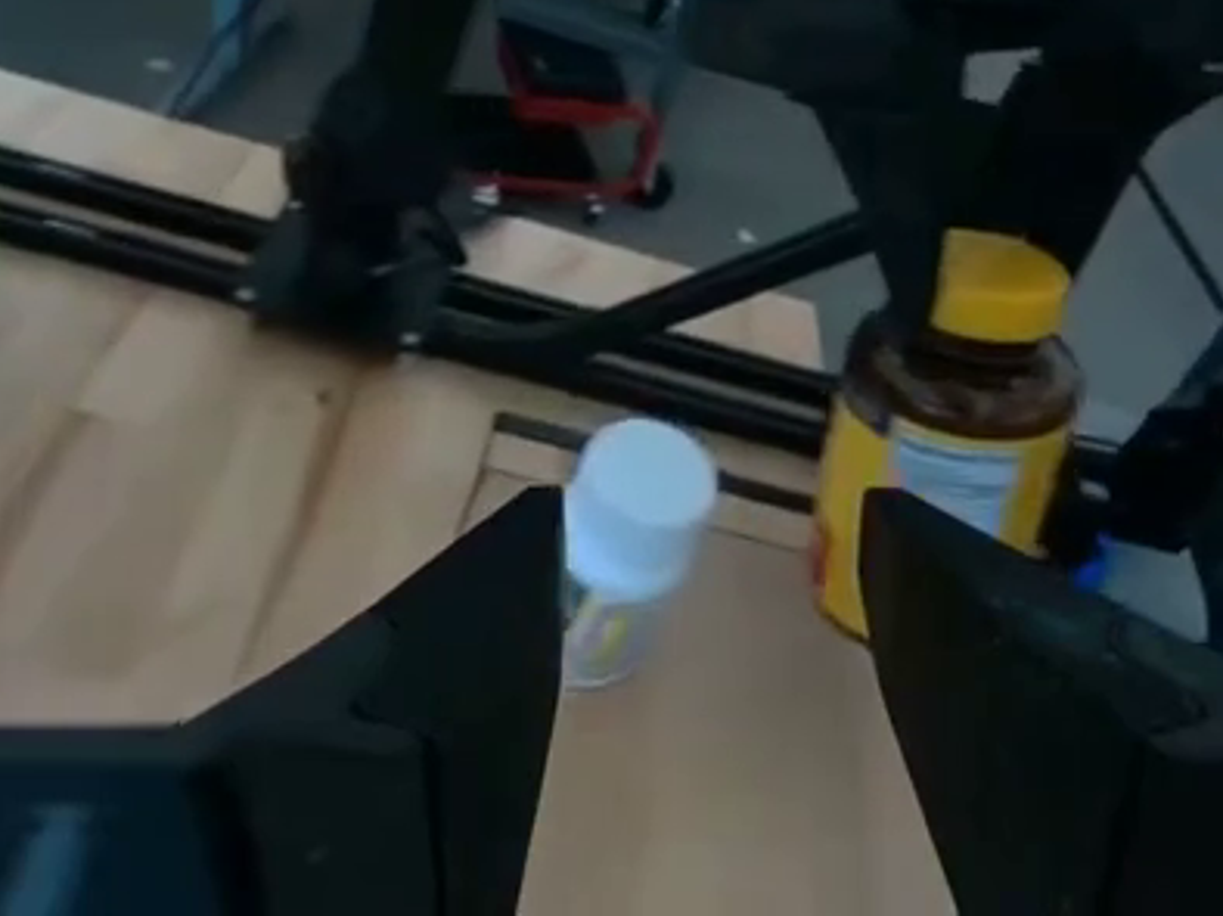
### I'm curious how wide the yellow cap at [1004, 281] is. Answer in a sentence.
In reality, the yellow cap at [1004, 281] is 3.6cm wide.

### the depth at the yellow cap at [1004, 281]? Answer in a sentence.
The picture puts the yellow cap at [1004, 281] at a depth of 29.3cm.

